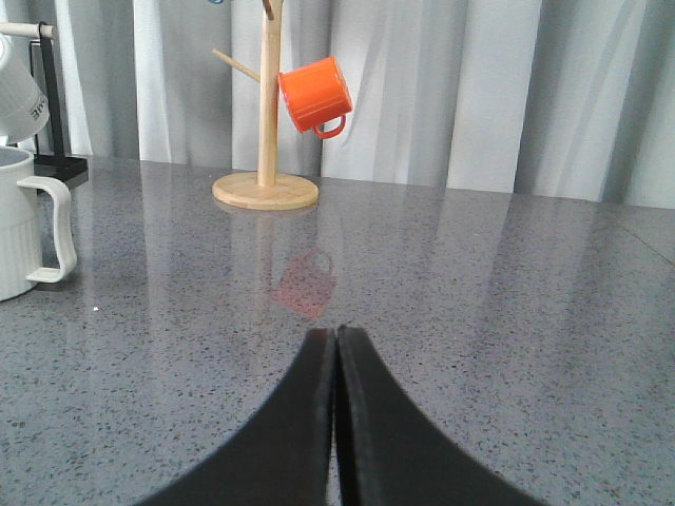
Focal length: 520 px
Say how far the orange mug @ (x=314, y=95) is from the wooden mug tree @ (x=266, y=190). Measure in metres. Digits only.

0.130

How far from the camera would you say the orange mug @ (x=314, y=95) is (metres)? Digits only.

0.579

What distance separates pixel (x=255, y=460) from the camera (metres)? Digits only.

0.066

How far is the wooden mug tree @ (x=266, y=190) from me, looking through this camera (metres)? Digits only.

0.635

